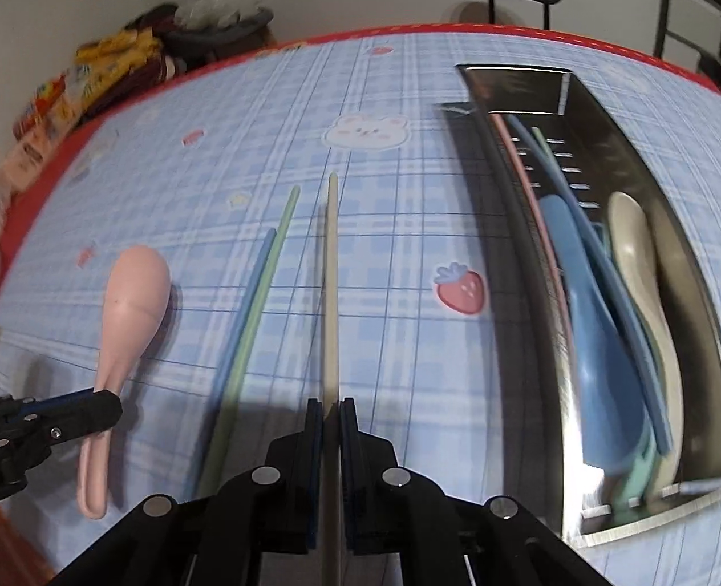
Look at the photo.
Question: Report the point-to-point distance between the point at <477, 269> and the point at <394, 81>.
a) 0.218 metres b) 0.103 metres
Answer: a

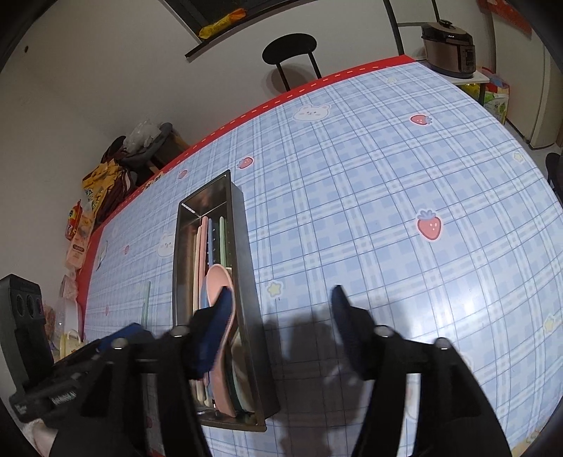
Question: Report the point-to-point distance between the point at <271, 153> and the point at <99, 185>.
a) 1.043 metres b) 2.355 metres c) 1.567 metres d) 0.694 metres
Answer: a

